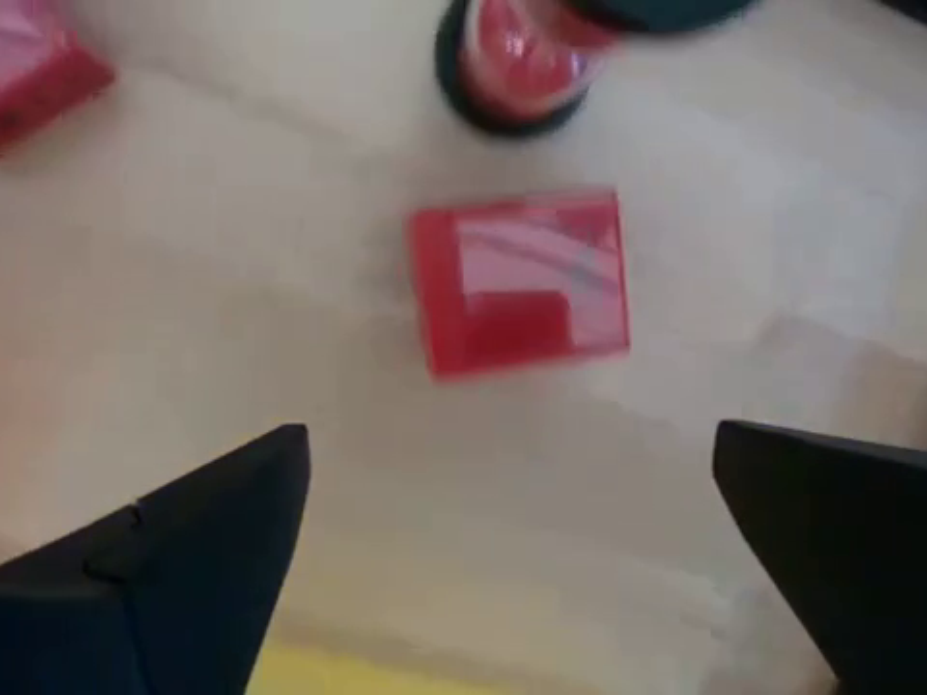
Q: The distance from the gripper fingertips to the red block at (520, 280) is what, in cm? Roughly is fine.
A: Approximately 7 centimeters
